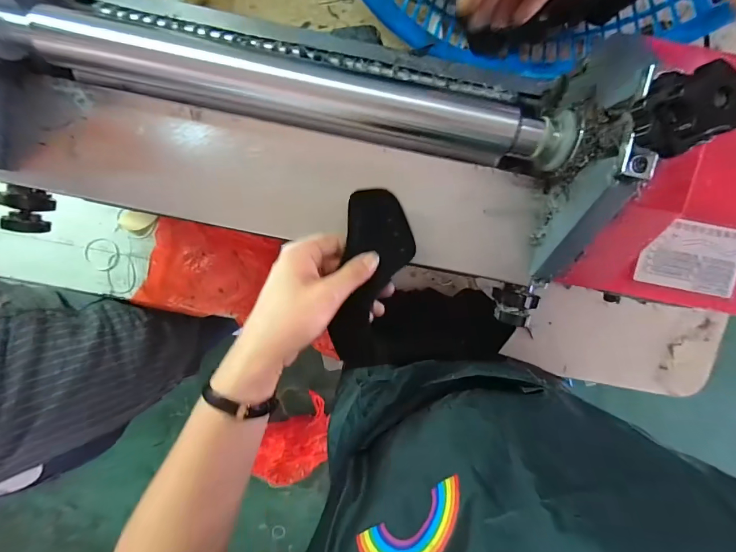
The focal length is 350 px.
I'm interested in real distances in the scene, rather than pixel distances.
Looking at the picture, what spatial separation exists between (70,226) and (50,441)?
0.954 ft

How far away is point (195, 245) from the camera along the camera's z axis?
51.3 cm

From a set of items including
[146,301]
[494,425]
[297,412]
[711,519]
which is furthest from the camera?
[297,412]

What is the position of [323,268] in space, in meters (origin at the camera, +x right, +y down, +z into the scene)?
(-0.039, -0.006, 0.308)

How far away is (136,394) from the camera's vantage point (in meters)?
0.52

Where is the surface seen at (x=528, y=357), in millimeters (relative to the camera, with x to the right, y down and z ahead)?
(245, 124, 542)

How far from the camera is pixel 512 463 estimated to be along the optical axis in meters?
0.22

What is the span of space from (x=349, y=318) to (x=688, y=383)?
582 millimetres

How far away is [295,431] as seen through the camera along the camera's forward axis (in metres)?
1.31

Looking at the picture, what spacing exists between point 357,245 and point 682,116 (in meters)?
0.23

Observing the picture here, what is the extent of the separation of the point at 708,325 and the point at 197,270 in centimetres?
77.1

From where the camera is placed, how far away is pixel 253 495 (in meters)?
1.26

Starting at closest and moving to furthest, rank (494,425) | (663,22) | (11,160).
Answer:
(494,425) → (11,160) → (663,22)

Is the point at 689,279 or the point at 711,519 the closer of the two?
the point at 711,519

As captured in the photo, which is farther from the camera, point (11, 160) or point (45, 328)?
point (45, 328)

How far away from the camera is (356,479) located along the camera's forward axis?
31.1 centimetres

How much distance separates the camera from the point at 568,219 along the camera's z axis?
289 mm

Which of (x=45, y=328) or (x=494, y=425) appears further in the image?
(x=45, y=328)

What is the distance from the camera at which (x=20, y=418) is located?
0.37 m

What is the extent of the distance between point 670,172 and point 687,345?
42.1 cm

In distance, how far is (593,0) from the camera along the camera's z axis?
0.43 meters

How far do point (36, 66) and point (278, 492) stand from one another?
1.34 meters

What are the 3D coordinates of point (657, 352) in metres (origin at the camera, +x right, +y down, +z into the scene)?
(0.445, 0.118, 0.543)
